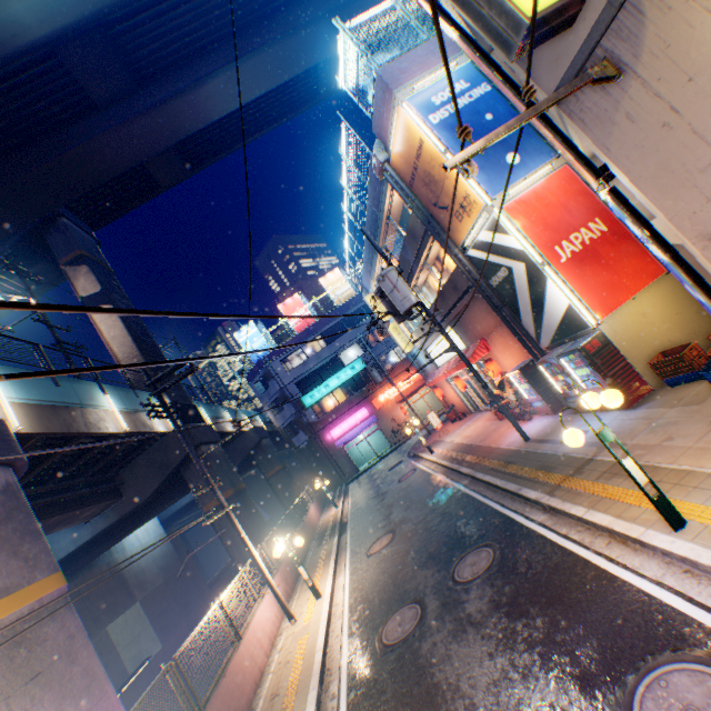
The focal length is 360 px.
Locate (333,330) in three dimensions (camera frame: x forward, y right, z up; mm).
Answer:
(40094, -2443, 2819)

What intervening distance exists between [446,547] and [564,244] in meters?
9.21

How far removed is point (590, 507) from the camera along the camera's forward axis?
22.5ft

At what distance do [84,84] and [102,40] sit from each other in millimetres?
2324

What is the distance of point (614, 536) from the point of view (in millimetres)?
6039

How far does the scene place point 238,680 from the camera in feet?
27.6

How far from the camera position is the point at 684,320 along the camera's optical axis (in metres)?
9.97

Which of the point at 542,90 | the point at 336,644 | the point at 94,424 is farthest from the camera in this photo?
the point at 94,424

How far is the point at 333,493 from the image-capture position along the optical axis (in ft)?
109

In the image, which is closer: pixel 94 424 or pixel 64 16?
pixel 94 424

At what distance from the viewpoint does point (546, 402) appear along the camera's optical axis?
13.0m

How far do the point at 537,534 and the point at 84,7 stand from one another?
24741 mm

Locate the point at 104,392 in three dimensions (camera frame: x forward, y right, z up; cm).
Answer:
(1538, -1084, -161)

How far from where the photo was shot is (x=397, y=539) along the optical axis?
12.7 meters

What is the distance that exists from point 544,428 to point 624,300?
484 cm

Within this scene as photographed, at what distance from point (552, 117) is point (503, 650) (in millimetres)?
8472

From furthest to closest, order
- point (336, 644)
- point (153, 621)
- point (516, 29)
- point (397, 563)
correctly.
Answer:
point (153, 621)
point (397, 563)
point (336, 644)
point (516, 29)

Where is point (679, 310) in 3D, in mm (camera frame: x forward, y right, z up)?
(10031, 9138, 1270)

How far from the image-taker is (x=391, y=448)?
3609 centimetres

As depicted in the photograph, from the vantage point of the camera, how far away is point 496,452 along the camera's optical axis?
1345cm

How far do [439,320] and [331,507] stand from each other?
1686 cm

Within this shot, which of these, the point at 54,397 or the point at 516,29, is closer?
the point at 516,29

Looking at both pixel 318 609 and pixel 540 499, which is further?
pixel 318 609
